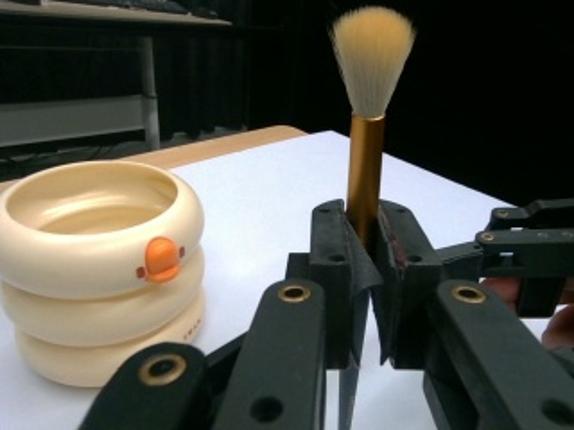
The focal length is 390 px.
Question: How far does the surface at (x=302, y=86) lie from the point of view of this shot? Roughly is fine.
Answer: 149 cm

Question: Between the surface at (x=345, y=27) and the surface at (x=302, y=86), what's the distance? Roughly is fine.
Answer: 148 cm

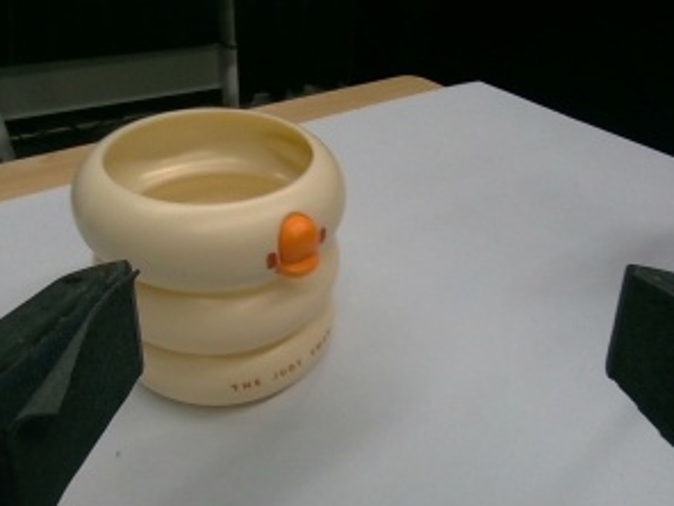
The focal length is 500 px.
Question: How far does the surface at (x=42, y=67) lie from the point of view of this shot? Roughly is fine.
Answer: 142 cm

Question: Between the surface at (x=212, y=55) and the surface at (x=42, y=67), what's the distance? Roughly is fine.
Answer: 54 cm

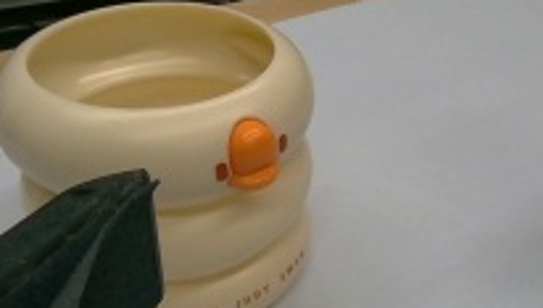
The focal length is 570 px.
Question: How far does the surface at (x=264, y=114) lie from the point of view of this shot? Roughly is fine.
Answer: 18 cm

Question: Between the surface at (x=264, y=114) and the surface at (x=143, y=272), what's the distance? Roughly is fine.
Answer: 10 cm

